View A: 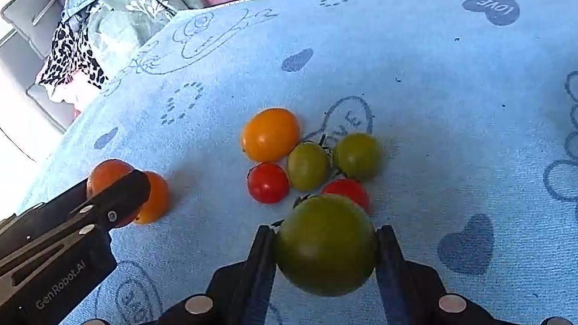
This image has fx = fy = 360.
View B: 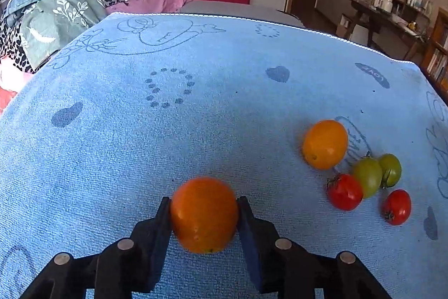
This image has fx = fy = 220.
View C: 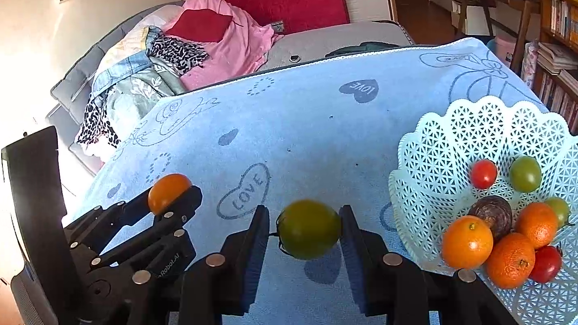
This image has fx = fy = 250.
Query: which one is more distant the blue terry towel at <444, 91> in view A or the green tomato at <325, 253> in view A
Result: the blue terry towel
